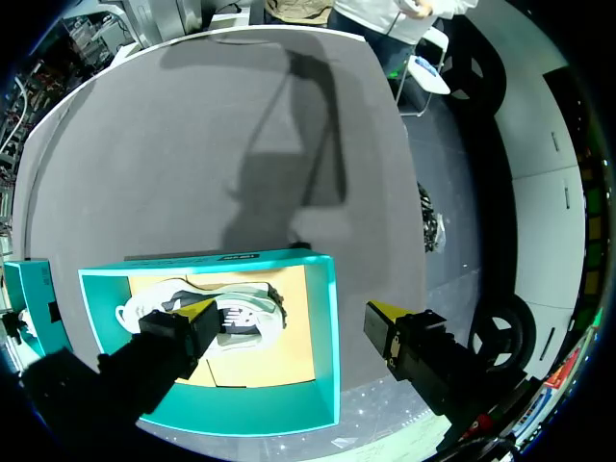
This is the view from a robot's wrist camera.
(1) Need to know the nearer one: the point at (297, 326) or the point at (144, 310). Tell me briefly.
Solution: The point at (144, 310) is the nearer one.
(2) Compute the depth of the box wall at (324, 337) in camera coordinates. Tell me briefly.
Solution: 252mm, roughly.
(3) Check whether the point at (210, 294) lies at a greater depth than the point at (446, 269). True or false?
Solution: False
(4) How far off is the point at (451, 127) from whoever took this picture? Tell me briefly.
Solution: 1449mm.
(5) From this vantage point, how far off is the point at (323, 193)? Tell me briefly.
Solution: Roughly 368mm.
(6) Is the point at (161, 83) out past 180mm from the camera? True or false?
Solution: True
